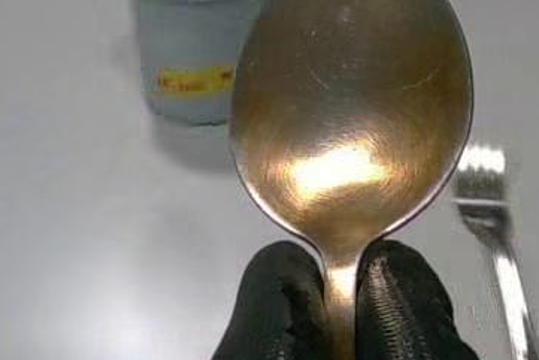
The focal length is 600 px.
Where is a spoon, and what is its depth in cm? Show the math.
Pixel: (351, 106)
Edge pixels: (231, 117), (429, 200)
Size in pixels = sqrt((429 - 231)^2 + (200 - 117)^2) = 215 px
Physical size: about 4.2 cm
Depth = focal length * physical size / size in pixels = 600 * 4.2 / 215 = 11.7 cm
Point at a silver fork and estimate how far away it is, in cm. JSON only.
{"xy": [481, 174], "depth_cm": 31.3}
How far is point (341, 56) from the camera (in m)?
0.117
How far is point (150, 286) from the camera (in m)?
0.252
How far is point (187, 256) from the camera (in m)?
0.266
